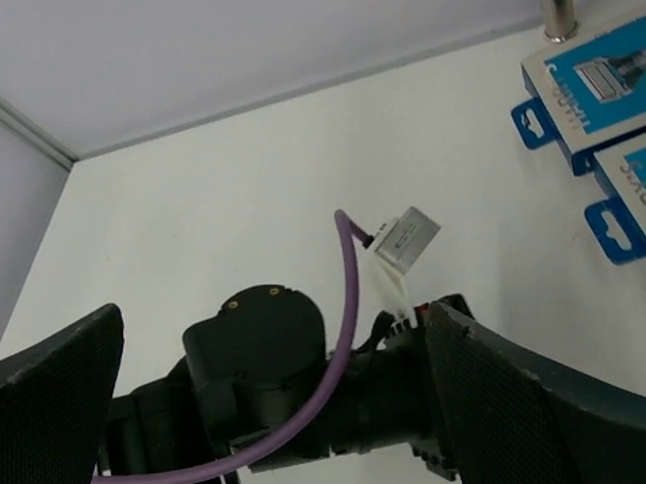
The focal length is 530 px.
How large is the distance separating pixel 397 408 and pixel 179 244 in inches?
19.42

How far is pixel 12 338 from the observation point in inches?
31.03

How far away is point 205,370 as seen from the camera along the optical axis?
9.23 inches

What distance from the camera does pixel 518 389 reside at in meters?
0.095

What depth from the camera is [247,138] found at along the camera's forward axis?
759 mm

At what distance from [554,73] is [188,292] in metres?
0.464

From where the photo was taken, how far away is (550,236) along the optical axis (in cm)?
49.1

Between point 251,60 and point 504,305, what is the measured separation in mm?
485

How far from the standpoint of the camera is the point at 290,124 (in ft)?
2.404

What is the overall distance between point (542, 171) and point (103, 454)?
1.486 feet

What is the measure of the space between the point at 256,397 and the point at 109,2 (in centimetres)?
64.0

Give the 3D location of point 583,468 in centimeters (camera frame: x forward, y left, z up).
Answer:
(7.6, -3.6, -3.1)

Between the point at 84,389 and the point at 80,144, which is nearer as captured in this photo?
the point at 84,389

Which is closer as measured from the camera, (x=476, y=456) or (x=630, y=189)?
(x=476, y=456)

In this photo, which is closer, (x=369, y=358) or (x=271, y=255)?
(x=369, y=358)

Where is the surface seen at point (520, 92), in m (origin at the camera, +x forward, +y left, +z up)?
(0.583, -0.210, 0.159)

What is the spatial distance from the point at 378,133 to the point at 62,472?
1.924ft

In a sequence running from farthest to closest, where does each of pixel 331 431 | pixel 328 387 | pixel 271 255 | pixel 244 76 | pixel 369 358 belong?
pixel 244 76
pixel 271 255
pixel 369 358
pixel 331 431
pixel 328 387

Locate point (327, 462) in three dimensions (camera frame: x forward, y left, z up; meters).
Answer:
(0.478, -0.003, -0.200)

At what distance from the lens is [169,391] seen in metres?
0.296

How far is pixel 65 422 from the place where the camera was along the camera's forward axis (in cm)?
10.5

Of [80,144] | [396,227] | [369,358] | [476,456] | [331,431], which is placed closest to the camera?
[476,456]

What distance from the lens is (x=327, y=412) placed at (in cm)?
28.6
